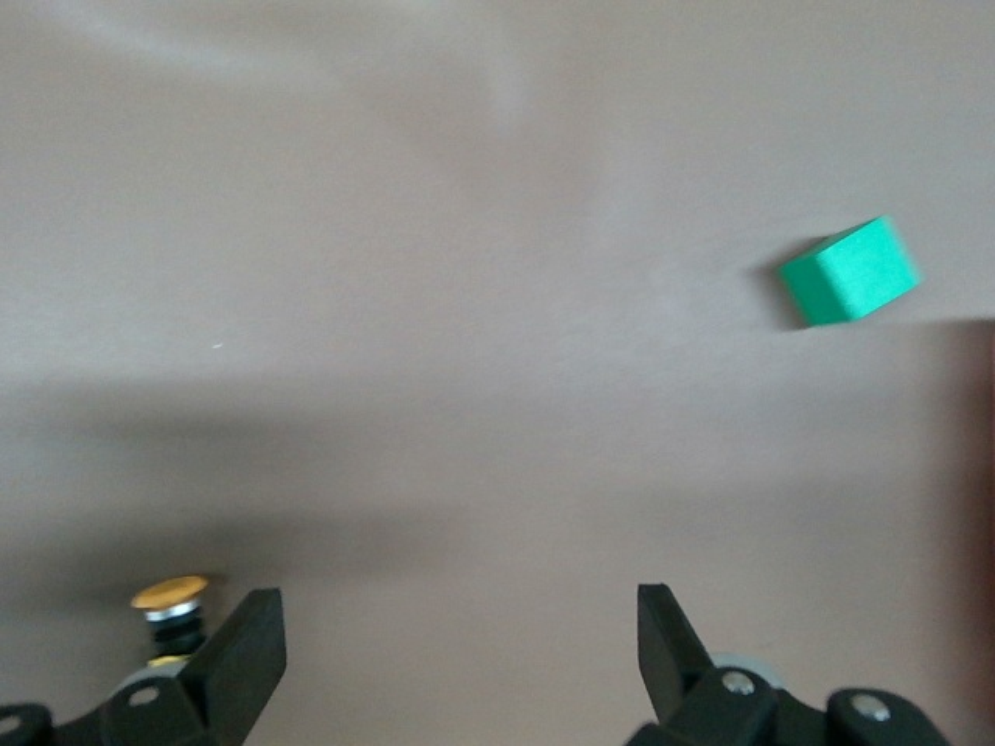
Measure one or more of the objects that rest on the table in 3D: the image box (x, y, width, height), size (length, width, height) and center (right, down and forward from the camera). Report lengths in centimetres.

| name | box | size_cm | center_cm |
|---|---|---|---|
| green cube | [779, 216, 141, 109] | [5.9, 5.1, 4.9] | [22.4, -6.4, 39.0] |

